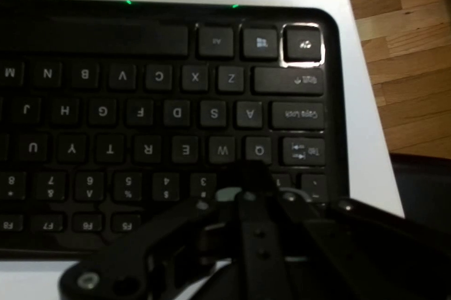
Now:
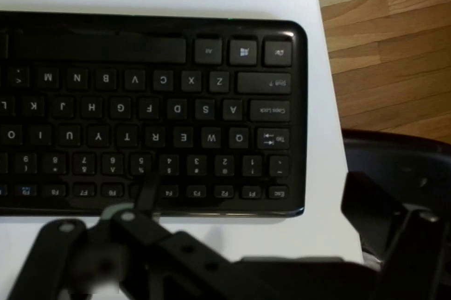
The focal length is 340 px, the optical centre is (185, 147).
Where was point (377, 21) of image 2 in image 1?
[379, 64]
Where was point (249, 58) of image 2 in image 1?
[268, 50]
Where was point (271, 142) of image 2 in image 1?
[302, 156]
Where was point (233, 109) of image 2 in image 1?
[250, 113]
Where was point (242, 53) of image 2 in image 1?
[259, 43]
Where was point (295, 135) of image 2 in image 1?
[331, 148]
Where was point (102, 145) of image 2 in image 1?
[77, 160]
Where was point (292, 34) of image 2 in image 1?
[319, 24]
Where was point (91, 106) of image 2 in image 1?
[64, 109]
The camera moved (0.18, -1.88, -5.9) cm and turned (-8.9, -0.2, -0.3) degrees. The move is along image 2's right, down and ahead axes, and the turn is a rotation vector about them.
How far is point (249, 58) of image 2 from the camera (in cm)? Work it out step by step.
In image 1: (268, 50)
Lens distortion: small
With the camera's turn undone = (268, 50) rotated by (8.9, 0.2, 0.3) degrees = (275, -10)
Disparity in y = -10 − 58 = -68 px
Pixels from centre = -10 − 147 = -157 px
Depth = (focal length × move down − pixels from centre × move ahead) / disparity = (340 × (-1.88) − (-157) × (-5.9)) / (-68) = (-639.2 − 926.3) / (-68) = -1565.5 / (-68) = 23.0 cm
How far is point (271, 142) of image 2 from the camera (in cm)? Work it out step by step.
In image 1: (302, 156)
Lens distortion: small
With the camera's turn undone = (302, 156) rotated by (8.9, 0.2, 0.3) degrees = (304, 104)
Disparity in y = 104 − 142 = -38 px
Pixels from centre = 104 − 147 = -43 px
Depth = (focal length × move down − pixels from centre × move ahead) / disparity = (340 × (-1.88) − (-43) × (-5.9)) / (-38) = (-639.2 − 253.7) / (-38) = -892.9 / (-38) = 23.5 cm
